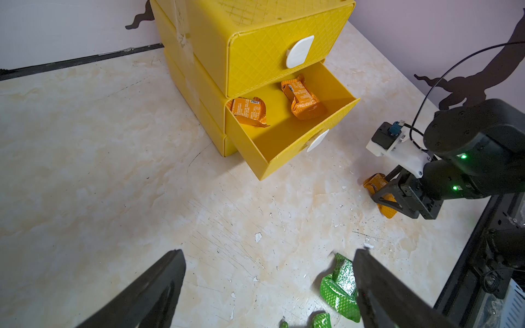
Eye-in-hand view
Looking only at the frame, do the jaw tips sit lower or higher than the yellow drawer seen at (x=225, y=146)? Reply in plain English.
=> The jaw tips are lower in the frame.
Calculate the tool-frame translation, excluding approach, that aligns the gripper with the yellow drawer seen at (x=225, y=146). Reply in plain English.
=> To line the gripper up with the yellow drawer seen at (x=225, y=146) in its own frame, it should move 6 cm left and 3 cm down.
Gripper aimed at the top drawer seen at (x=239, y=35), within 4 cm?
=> No.
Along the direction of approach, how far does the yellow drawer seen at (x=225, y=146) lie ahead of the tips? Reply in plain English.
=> The forward offset of the yellow drawer seen at (x=225, y=146) from the gripper's fingertips along the gripper's pointing direction is 21 cm.
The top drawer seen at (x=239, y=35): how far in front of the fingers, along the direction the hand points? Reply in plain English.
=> The remaining forward travel before the fingers are even with the top drawer seen at (x=239, y=35) is 12 cm.
